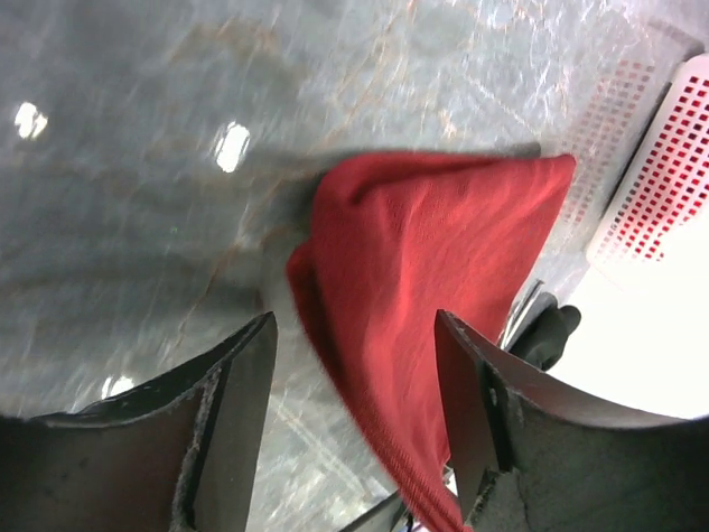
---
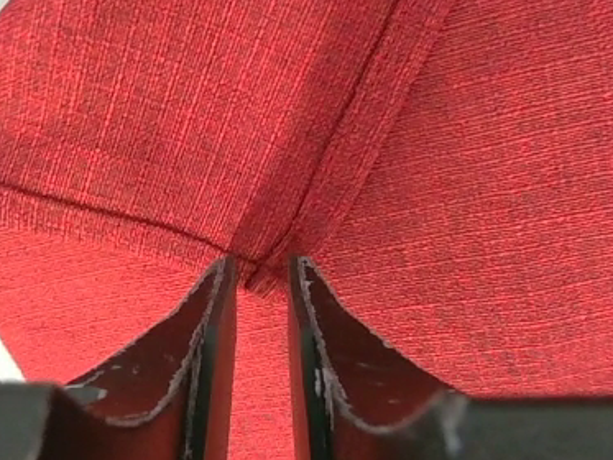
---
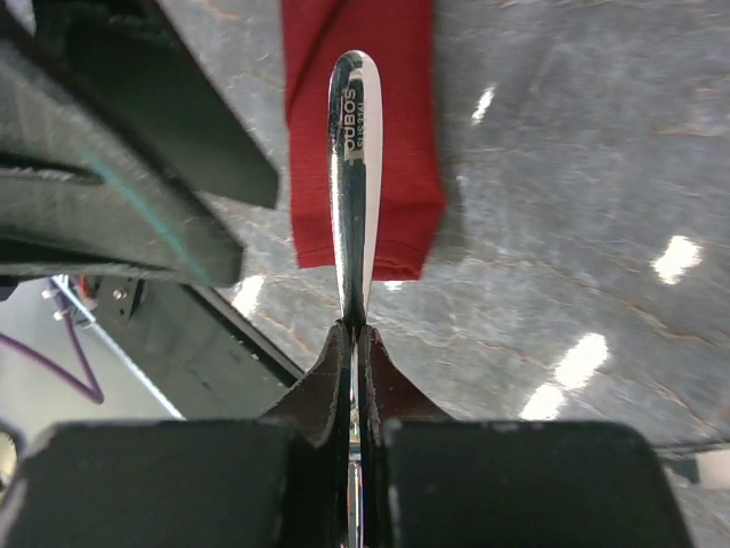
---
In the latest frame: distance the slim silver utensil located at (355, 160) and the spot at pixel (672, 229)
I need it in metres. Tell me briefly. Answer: About 0.153 metres apart.
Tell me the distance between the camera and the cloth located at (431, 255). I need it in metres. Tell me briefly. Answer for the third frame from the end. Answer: Its depth is about 0.207 metres.
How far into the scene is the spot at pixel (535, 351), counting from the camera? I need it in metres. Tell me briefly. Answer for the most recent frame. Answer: Maybe 0.233 metres.
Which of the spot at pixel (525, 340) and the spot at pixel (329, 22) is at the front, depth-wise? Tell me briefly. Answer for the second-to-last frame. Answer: The spot at pixel (329, 22).
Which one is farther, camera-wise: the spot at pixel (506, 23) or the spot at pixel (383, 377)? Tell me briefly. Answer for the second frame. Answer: I'd go with the spot at pixel (506, 23).
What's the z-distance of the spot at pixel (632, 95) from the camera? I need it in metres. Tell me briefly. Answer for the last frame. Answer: Roughly 0.188 metres from the viewpoint.
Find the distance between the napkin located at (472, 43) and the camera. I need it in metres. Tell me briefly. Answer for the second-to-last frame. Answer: Depth: 0.129 metres.
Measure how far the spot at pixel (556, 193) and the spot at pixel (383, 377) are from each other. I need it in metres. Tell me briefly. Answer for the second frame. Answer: approx 0.077 metres
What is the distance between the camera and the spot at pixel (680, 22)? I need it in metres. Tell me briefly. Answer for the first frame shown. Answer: Maybe 0.389 metres.
